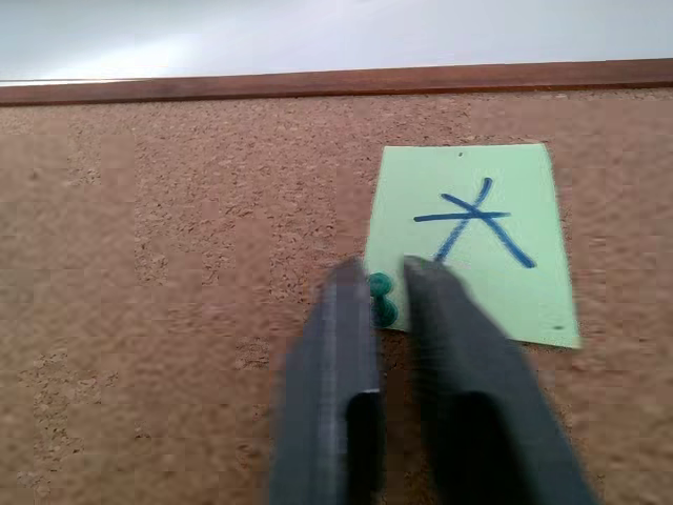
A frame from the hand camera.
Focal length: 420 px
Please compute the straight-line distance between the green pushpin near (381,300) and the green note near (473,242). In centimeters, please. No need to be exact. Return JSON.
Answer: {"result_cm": 4}
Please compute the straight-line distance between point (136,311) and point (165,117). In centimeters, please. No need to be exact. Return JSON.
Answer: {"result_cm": 11}
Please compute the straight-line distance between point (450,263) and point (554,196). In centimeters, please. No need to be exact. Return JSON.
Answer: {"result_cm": 4}
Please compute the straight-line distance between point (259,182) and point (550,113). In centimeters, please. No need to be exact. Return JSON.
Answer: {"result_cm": 11}
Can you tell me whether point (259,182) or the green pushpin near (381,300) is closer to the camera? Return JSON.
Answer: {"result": "green pushpin near (381,300)"}
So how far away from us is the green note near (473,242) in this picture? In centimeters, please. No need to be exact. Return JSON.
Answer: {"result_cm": 12}
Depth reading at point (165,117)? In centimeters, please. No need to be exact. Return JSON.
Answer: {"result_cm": 19}
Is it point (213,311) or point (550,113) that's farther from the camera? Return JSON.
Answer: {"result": "point (550,113)"}
